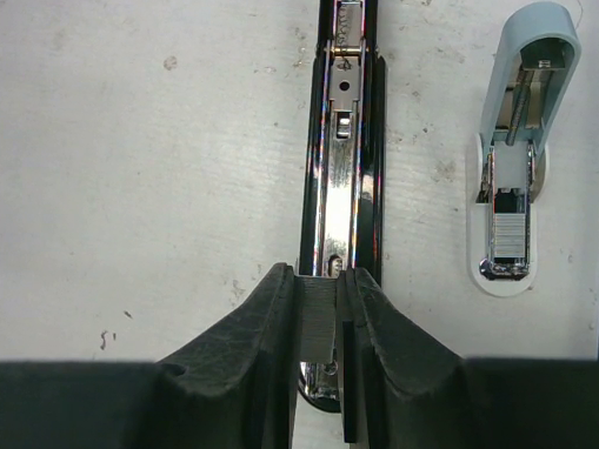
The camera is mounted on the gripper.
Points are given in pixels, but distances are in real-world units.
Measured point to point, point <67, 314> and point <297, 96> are 14.5 centimetres apart.
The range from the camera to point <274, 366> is 8.5 centimetres.
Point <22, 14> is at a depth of 25.3 centimetres.
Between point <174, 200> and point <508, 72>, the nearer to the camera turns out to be point <508, 72>.
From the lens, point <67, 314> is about 24.1 centimetres away.
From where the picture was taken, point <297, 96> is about 22.9 centimetres away.
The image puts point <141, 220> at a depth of 23.8 centimetres.
